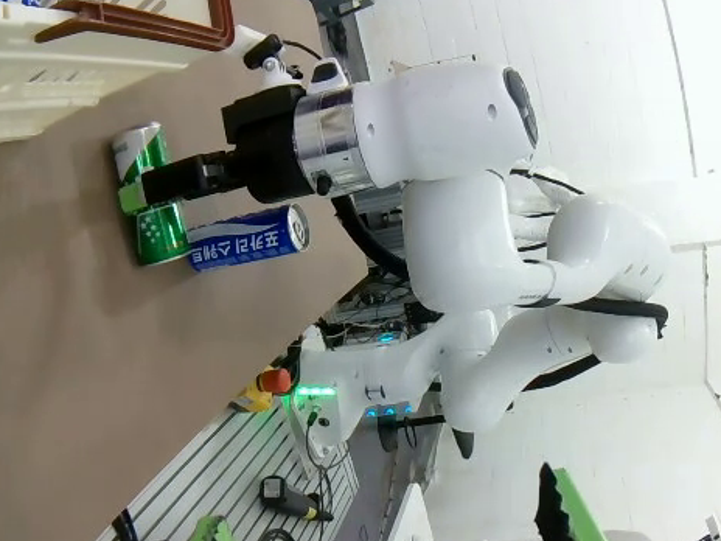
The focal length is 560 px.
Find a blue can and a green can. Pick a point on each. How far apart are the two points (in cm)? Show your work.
Blue can: pixel (272, 232), depth ~ 55.8 cm
Green can: pixel (139, 146), depth ~ 46.1 cm
Offset in the image plane ~ 13.1 cm
Depth offset = 55.8 - 46.1 = 9.7 cm
Straight-line distance = sqrt(offset in the image plane**2 + depth offset**2) = sqrt(13.1**2 + 9.7**2) = 16.3 cm
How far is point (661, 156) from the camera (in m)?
3.624
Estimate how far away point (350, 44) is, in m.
4.120
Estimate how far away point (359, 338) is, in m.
3.242
